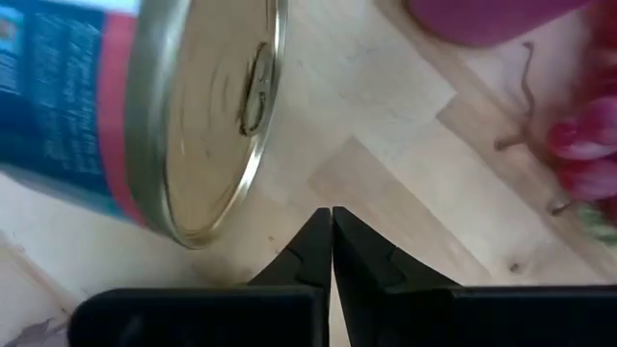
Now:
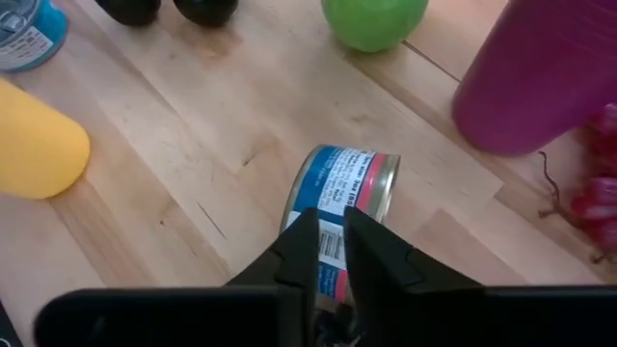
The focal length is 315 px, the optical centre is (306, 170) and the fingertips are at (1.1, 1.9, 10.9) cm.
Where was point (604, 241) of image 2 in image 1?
[580, 191]
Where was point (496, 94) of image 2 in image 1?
out of view
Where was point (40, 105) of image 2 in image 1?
out of view
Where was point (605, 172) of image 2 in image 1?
[613, 81]
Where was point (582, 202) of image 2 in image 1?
[569, 135]
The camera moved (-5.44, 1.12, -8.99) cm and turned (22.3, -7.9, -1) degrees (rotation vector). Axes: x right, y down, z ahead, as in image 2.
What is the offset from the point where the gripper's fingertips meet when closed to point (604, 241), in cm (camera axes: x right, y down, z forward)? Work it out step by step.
In image 1: (580, 191)
Lens distortion: small
With the camera's turn undone = (580, 191) rotated by (-22.3, 7.9, 1) degrees = (710, 347)
Shift in x = 710 - 604 = 106 px
Pixels from centre = 710 - 306 = 404 px
Depth = (focal length * move right - pixels from centre * move ahead) / shift = (315 * (-5.44) - 404 * (-8.99)) / 106 = (-1713.6 - (-3631.96)) / 106 = 1918.36 / 106 = 18.1 cm
Right of the camera: about 17.4 cm
Down from the camera: about 4.1 cm
Offset = (right, down, depth) - fingertips = (17.4, 4.1, 18.1) - (1.1, 1.9, 10.9) = (16.3, 2.2, 7.2) cm
Is that point where the fingertips would close? no
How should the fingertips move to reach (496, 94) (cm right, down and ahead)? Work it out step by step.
In image 1: out of view, so can't triangulate
Estimated depth: about 17.6 cm
Right of the camera: about 10.8 cm
Down from the camera: about -4.3 cm
Offset = (right, down, depth) - fingertips = (10.8, -4.3, 17.6) - (1.1, 1.9, 10.9) = (9.7, -6.2, 6.7) cm
Is that point where the fingertips would close? no
